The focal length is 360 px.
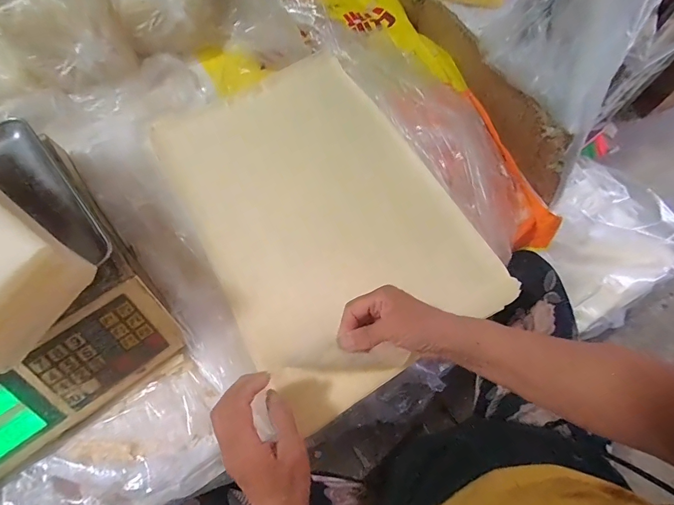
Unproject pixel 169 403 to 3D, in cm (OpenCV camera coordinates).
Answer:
(-18.3, 16.5, 39.5)

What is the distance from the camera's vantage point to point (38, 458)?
0.38 metres

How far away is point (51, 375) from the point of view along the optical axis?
360 millimetres

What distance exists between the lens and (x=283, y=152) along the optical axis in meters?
0.55

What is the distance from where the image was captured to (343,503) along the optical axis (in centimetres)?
46.0

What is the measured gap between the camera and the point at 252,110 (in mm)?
571

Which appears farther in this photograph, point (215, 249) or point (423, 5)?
point (423, 5)

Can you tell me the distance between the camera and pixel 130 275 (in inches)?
15.02

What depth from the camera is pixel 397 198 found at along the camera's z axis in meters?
0.52

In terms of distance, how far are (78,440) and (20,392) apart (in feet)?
0.26

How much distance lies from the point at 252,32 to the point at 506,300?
55.3 cm

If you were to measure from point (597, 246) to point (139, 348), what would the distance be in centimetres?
92.6

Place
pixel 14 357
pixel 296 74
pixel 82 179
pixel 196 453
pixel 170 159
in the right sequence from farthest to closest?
1. pixel 296 74
2. pixel 170 159
3. pixel 82 179
4. pixel 196 453
5. pixel 14 357

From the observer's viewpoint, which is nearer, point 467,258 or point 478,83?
point 467,258

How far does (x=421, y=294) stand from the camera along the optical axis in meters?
0.47

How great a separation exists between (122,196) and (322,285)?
286 mm

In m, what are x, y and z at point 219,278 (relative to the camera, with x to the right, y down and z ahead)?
(-0.147, 0.032, 0.455)

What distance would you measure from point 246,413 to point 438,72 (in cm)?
62.3

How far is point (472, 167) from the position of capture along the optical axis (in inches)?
20.26

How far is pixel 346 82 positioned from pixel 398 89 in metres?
0.09

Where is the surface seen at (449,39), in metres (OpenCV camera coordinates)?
(0.184, -0.348, 0.591)

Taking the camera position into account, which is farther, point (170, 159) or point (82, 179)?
point (170, 159)

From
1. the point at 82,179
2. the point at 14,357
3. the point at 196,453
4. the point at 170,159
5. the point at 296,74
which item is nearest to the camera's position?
the point at 14,357
